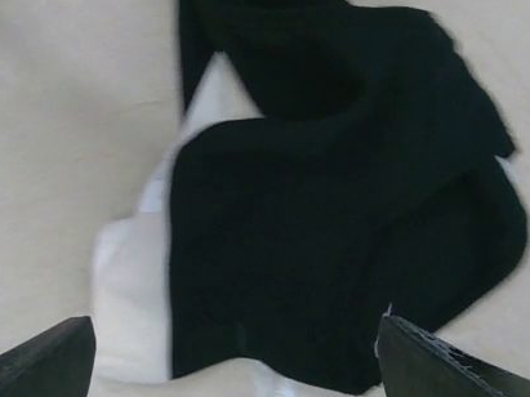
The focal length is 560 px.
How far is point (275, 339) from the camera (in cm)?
27.0
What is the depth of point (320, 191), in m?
0.271
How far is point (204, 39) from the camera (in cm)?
28.3
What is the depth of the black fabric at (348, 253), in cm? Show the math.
True size ~ 19.0 cm
Opposite edges: (348, 3), (348, 392)
Size in the image = 392 - 3 = 389 px
Distance from the camera = focal length * true size / size in the image = 560 * 19.0 / 389 = 27.4 cm
